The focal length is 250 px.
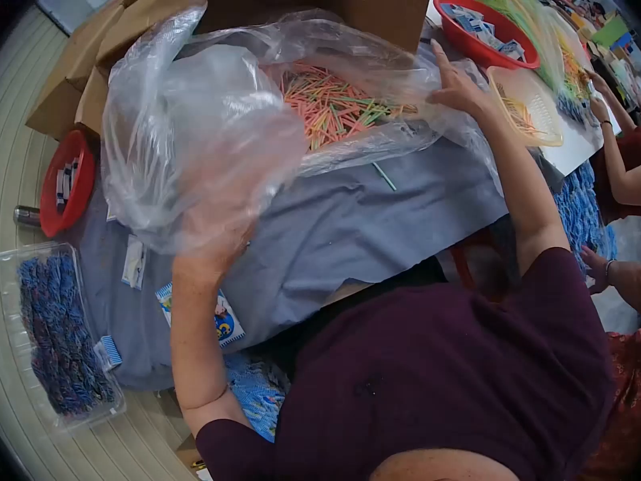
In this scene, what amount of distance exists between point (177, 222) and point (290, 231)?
23.4 cm

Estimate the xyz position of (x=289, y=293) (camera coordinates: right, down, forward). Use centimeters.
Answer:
(-4.7, 8.0, 36.8)

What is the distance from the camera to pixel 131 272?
375mm

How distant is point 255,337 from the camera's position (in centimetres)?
37.1

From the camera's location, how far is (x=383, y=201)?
14.75 inches

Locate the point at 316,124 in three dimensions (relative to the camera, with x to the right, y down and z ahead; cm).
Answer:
(-0.7, -19.3, 38.1)

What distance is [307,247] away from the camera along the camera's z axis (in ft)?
1.226

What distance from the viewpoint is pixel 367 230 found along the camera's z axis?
1.219 ft

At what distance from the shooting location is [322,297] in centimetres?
36.7

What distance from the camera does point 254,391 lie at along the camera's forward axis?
0.520m

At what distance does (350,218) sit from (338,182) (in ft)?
0.202

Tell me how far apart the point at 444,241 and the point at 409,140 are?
17.0 centimetres

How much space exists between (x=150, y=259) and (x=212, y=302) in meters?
0.280

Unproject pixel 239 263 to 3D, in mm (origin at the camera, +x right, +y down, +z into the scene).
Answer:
(-128, 35, 376)

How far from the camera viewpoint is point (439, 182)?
37.1cm

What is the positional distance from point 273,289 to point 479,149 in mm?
424

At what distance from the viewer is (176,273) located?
0.691ft
